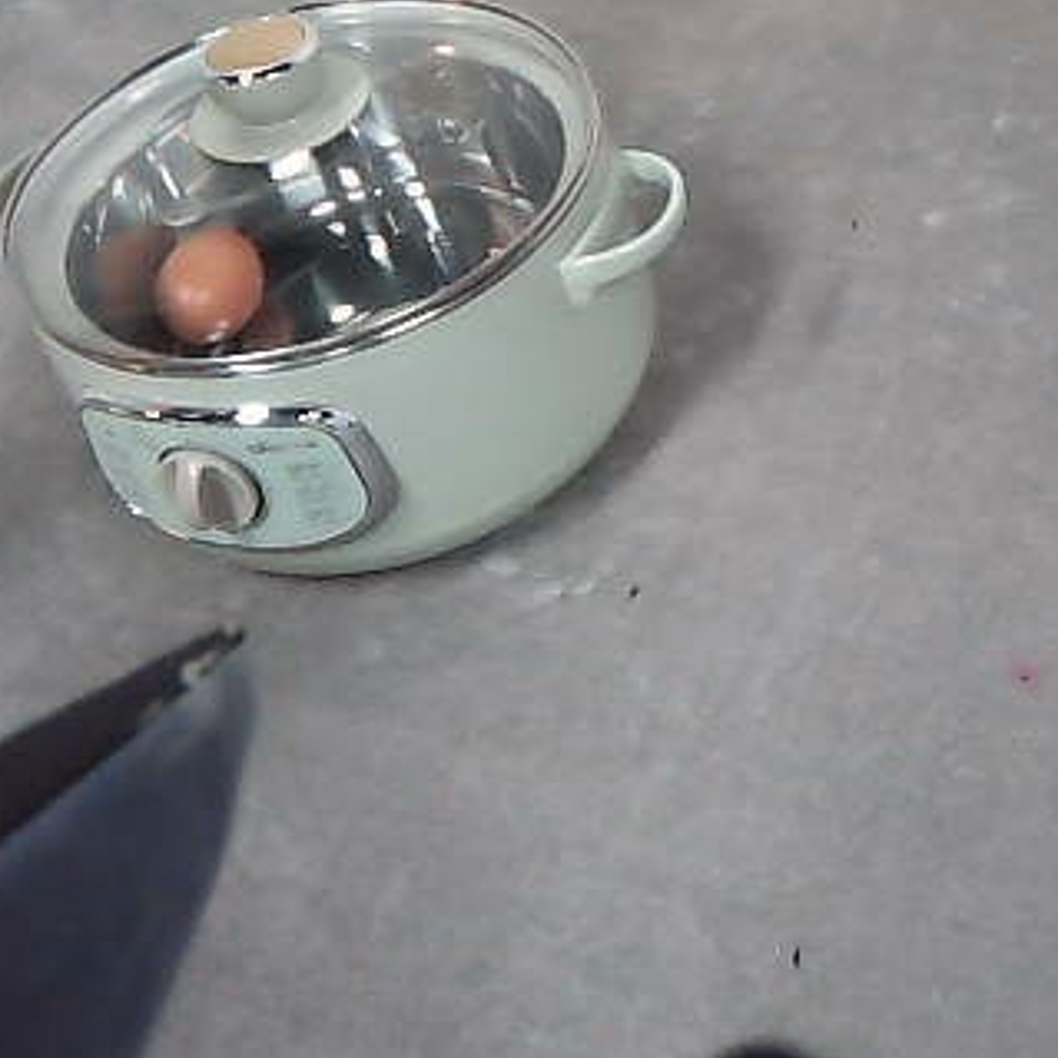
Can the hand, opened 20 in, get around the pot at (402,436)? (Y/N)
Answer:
Y
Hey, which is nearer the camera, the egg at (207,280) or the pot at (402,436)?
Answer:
The pot, by the look of it.
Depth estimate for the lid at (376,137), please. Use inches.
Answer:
I'd say 26.0 in.
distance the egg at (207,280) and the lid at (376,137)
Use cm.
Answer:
It comes to 9.5 cm.
